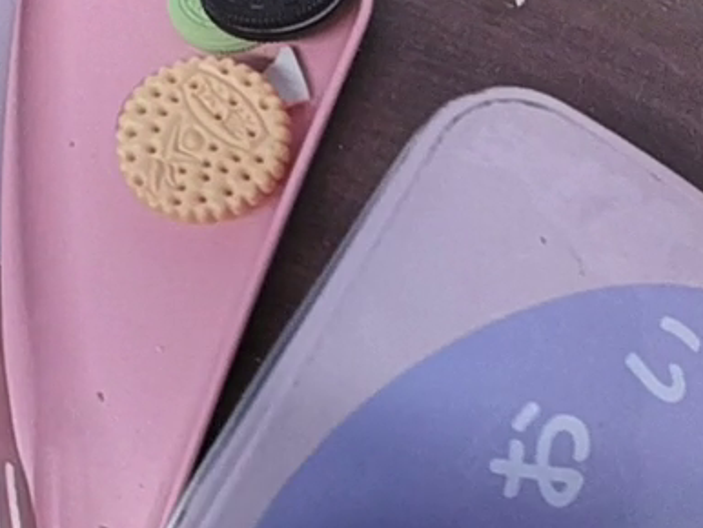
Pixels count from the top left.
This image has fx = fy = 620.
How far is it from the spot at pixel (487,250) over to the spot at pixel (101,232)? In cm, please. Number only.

12.0

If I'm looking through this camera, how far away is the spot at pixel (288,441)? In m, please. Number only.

0.096

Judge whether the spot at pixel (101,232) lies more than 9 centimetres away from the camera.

Yes.

